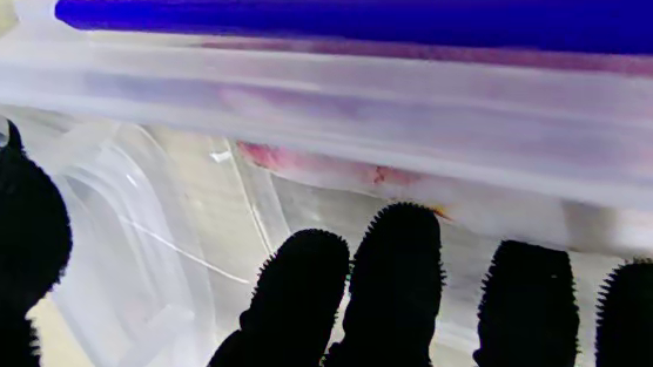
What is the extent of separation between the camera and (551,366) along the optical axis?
11.6 cm

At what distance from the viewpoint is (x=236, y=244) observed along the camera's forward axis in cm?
20.5

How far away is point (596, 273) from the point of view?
13.4cm

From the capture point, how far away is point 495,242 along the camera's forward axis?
0.461 ft

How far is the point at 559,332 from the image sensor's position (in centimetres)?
12.0

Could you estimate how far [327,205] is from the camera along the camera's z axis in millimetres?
164

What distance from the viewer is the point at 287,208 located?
17.6 centimetres

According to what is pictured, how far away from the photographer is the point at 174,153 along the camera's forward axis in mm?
193

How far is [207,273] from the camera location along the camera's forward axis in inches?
8.87
